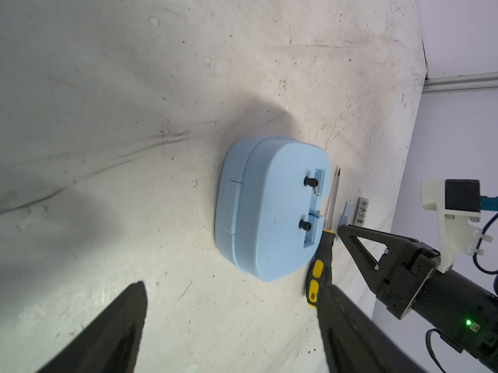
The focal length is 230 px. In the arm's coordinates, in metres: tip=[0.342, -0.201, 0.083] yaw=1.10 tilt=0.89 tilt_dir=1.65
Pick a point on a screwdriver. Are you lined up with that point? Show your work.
Screwdriver: at (320, 270)
Where the gripper would land if lowered straight down: (165, 256)
Error right in the image ≈ 0.186 m
Error up in the image ≈ -0.068 m
Image right, in the arm's axes = (cos(yaw), sin(yaw)) = (cos(1.10), sin(1.10)) = (0.454, 0.891)
Image up, in the arm's axes = (-sin(yaw), cos(yaw)) = (-0.891, 0.454)
Move = error right · image right + error up · image up = 0.186 · (0.454, 0.891) + (-0.068) · (-0.891, 0.454) = (0.145, 0.135) m
Goal = tip + move = (0.342, -0.201) + (0.145, 0.135) = (0.487, -0.066) m
Distance to move = √(0.145² + 0.135²) = 0.198 m
Lined up (within 0.02 m)? 0.198 ≥ 0.02, so no
